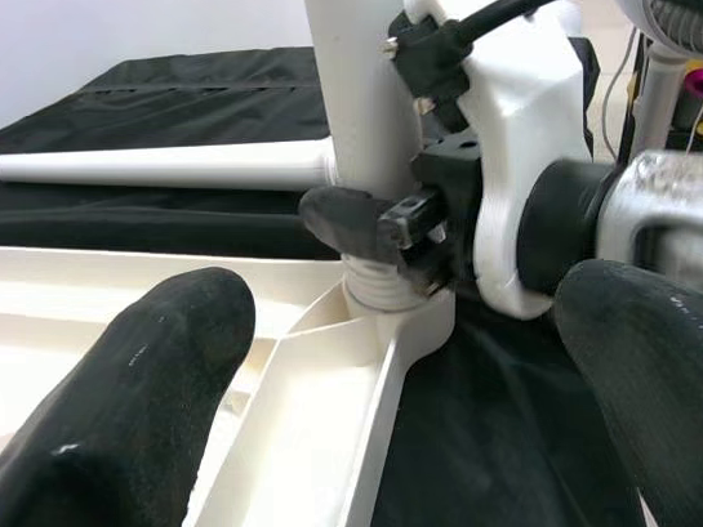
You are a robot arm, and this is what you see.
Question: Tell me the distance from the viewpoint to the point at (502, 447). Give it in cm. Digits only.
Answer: 22.7

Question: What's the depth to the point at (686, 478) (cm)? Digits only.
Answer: 6.5

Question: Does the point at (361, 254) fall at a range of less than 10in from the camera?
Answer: Yes.

